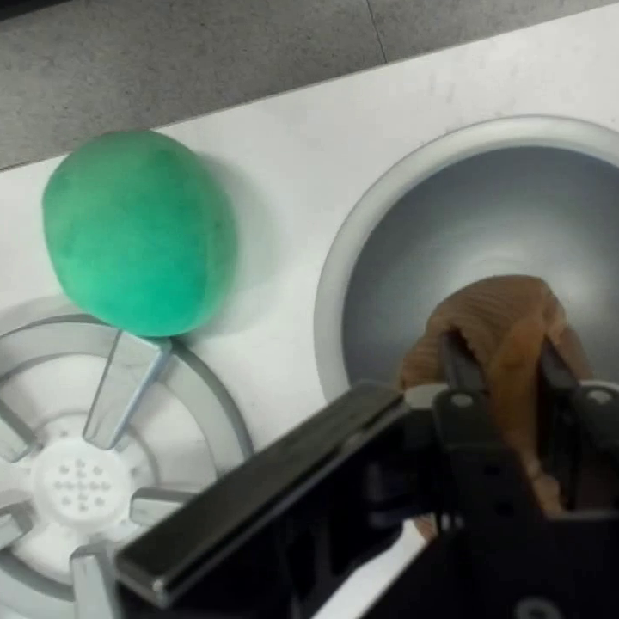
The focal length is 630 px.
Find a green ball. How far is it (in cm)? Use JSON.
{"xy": [135, 203], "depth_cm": 18.7}
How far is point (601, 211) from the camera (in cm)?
24.0
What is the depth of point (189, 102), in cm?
66.6
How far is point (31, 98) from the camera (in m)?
0.67
